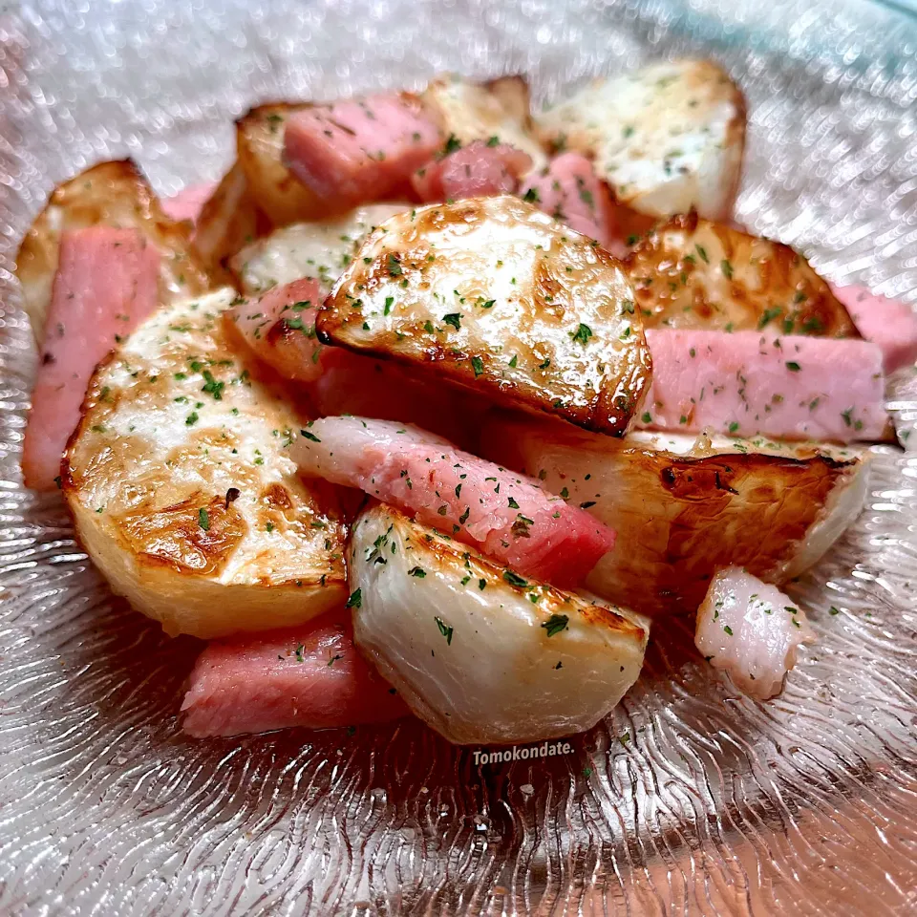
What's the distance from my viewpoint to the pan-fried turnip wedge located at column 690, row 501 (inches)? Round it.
6 in
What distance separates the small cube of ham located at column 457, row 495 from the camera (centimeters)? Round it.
15 cm
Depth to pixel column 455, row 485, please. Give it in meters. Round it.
0.15 m
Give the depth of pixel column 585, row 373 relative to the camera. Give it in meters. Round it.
0.16 m
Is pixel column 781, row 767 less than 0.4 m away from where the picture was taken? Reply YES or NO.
YES
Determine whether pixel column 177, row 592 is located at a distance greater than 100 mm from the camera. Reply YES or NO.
YES
